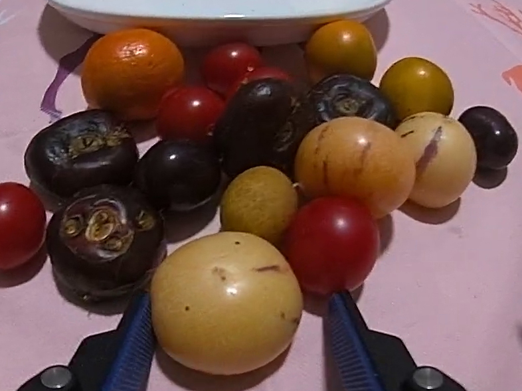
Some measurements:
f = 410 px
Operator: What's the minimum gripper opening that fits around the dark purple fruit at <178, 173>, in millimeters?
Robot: About 30 millimeters
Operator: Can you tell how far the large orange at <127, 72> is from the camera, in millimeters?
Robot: About 159 millimeters
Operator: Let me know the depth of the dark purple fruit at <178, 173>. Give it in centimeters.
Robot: About 13.6 centimeters
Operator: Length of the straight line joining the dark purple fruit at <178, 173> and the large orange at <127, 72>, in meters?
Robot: About 0.056 meters
